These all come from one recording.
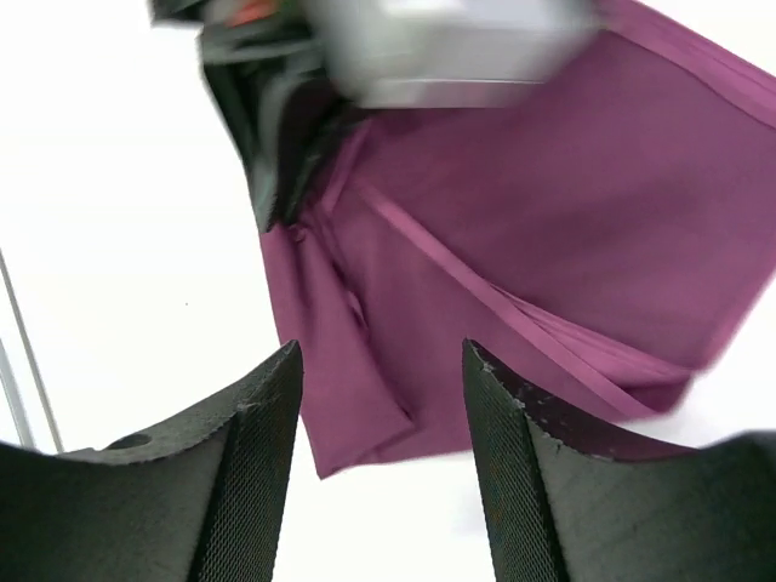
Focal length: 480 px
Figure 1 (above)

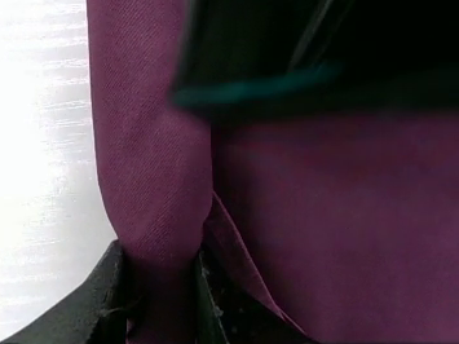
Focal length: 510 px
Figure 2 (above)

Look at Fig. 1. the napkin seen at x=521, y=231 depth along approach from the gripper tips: 9.4 cm
